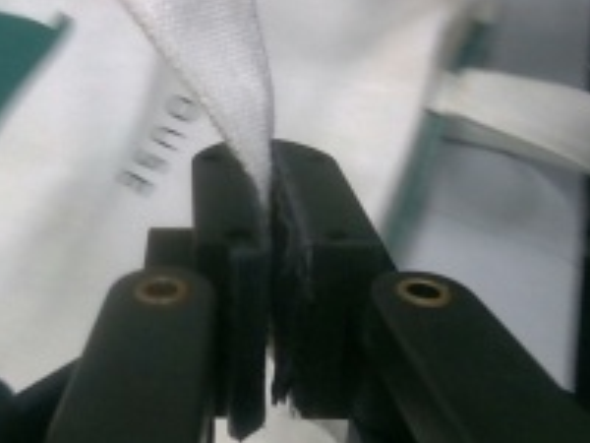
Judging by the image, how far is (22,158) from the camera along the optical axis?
20.4 cm

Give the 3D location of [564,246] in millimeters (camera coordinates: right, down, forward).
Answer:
(107, 11, 273)

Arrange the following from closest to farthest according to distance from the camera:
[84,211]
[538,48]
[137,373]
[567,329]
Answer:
[137,373], [84,211], [567,329], [538,48]

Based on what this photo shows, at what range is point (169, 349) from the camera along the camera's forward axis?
0.069 metres

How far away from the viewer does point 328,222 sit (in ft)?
0.304

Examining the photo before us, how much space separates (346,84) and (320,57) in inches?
0.77

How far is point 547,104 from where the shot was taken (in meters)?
0.253

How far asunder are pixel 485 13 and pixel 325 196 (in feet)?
0.752

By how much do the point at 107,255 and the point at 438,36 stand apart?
167mm

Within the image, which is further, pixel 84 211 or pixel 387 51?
pixel 387 51

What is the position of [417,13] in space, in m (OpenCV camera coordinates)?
(0.052, -0.090, 0.292)

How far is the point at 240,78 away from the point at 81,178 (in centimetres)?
11.6

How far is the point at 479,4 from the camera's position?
29.9 cm

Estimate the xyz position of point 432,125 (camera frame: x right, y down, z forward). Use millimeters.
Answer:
(50, -35, 247)

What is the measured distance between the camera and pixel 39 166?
20.4 cm

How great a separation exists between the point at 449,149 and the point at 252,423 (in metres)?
0.223

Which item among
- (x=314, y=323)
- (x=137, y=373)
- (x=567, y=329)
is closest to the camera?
(x=137, y=373)

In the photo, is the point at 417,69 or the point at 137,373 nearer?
the point at 137,373

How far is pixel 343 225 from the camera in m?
0.093

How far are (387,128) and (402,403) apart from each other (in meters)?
0.180

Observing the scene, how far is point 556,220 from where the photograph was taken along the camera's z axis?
28.1 cm

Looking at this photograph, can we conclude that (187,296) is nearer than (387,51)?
Yes

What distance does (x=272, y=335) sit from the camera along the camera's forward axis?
100 millimetres
